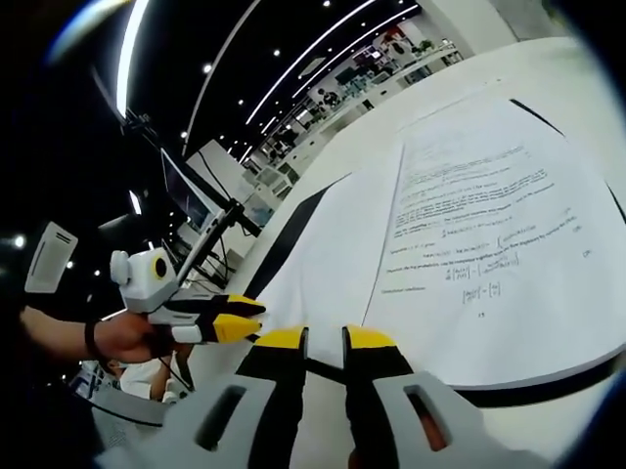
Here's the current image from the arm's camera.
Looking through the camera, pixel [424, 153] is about 8 in away.
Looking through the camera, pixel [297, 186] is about 28 in away.
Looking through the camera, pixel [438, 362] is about 3 in away.
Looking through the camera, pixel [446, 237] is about 5 in away.
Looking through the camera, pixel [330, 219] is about 11 in away.
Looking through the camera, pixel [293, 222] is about 17 in away.
